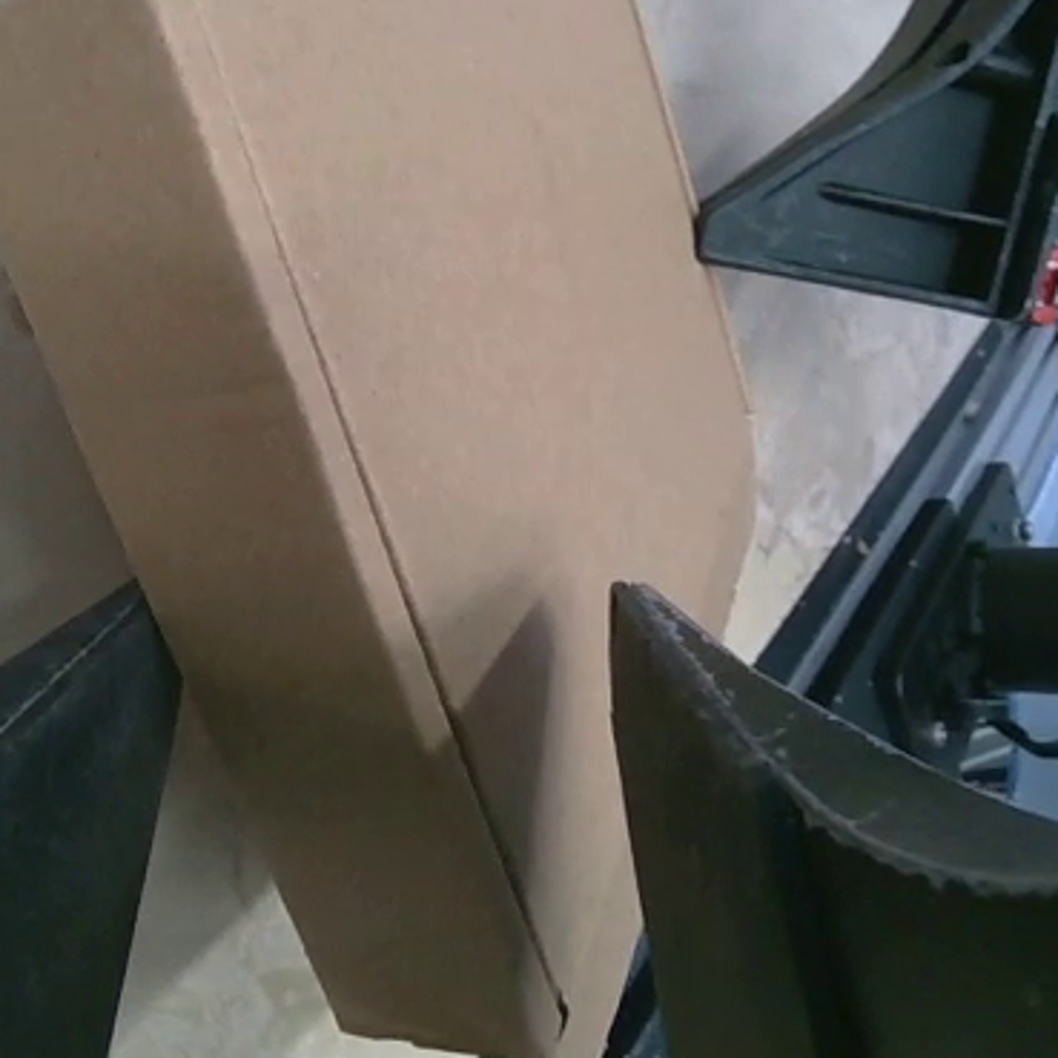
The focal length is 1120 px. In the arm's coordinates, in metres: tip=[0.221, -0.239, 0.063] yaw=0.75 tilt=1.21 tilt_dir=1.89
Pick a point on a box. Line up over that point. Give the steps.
Box: at (336, 196)
Going straight down, the gripper lands at: (392, 603)
Offset right in the image: about -0.026 m
Offset up in the image: about 0.046 m
Image right, in the arm's axes = (cos(yaw), sin(yaw)) = (cos(0.75), sin(0.75)) = (0.732, 0.682)
Image up, in the arm's axes = (-sin(yaw), cos(yaw)) = (-0.682, 0.732)
Move = offset right * image right + offset up * image up = -0.026 * (0.732, 0.682) + 0.046 * (-0.682, 0.732) = (-0.050, 0.016) m
New position = tip + move = (0.221, -0.239) + (-0.050, 0.016) = (0.171, -0.223) m
Length of the move = sqrt((-0.050)^2 + 0.016^2) = 0.052 m
Already lined up (within 0.02 m)? 0.052 >= 0.02, so no
